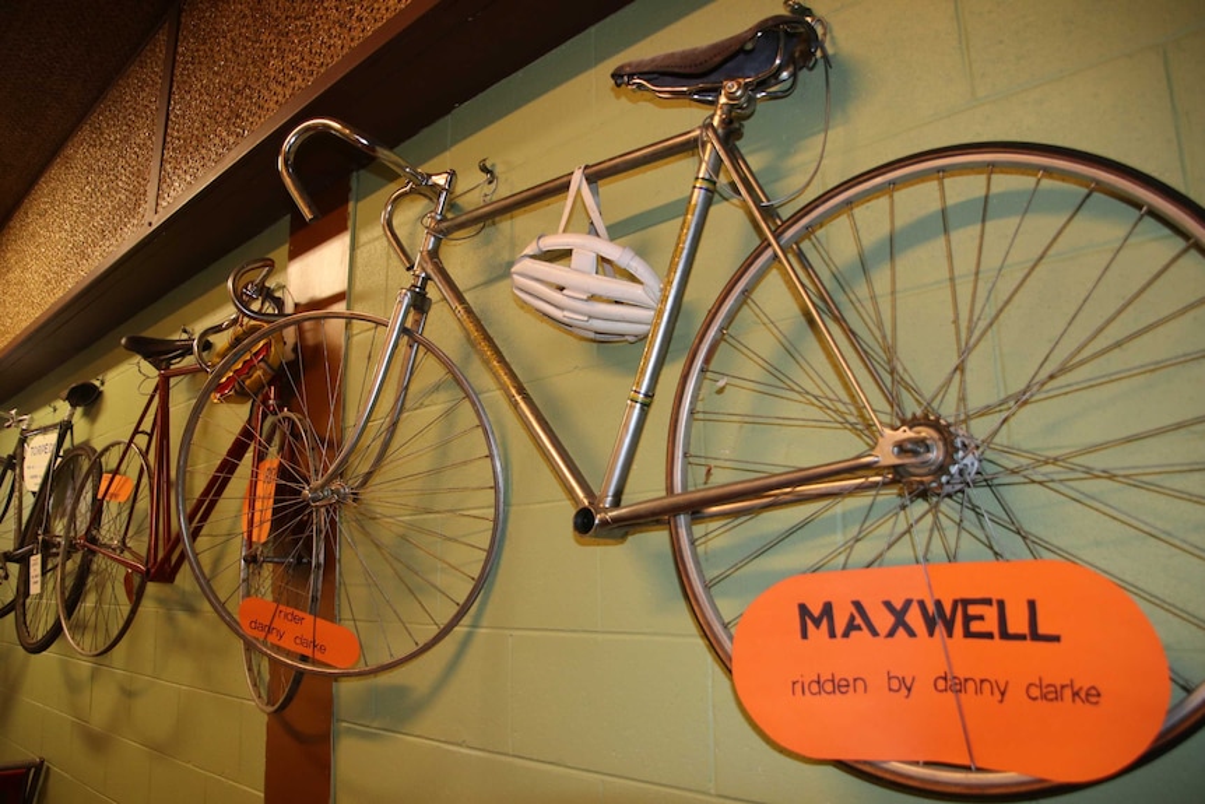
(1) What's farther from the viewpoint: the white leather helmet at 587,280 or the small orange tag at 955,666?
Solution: As for the white leather helmet at 587,280 and the small orange tag at 955,666, the farther away is the white leather helmet.
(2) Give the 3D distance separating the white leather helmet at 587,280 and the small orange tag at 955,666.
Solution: As the crow flies, the white leather helmet at 587,280 to the small orange tag at 955,666 is 0.592m.
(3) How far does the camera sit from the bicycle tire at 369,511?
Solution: The bicycle tire at 369,511 lies at roughly 1.545m from the camera.
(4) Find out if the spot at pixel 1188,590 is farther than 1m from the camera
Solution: No.
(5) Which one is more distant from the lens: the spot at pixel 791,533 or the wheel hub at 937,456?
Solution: For the spot at pixel 791,533 versus the wheel hub at 937,456, the deeper object is the spot at pixel 791,533.
